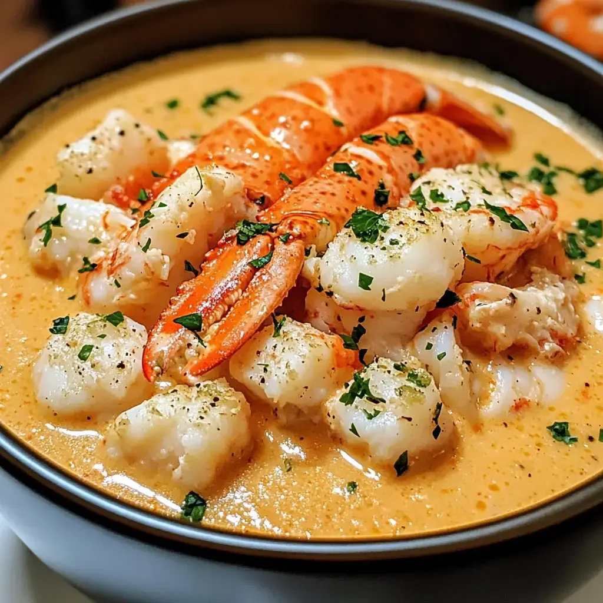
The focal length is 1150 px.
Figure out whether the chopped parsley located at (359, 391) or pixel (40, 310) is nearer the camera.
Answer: the chopped parsley located at (359, 391)
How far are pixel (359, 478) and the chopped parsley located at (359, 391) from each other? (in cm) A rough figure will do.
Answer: 3 cm
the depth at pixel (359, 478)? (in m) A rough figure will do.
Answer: 0.35 m
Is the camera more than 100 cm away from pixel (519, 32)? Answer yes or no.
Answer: no
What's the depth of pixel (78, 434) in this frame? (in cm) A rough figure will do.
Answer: 36 cm
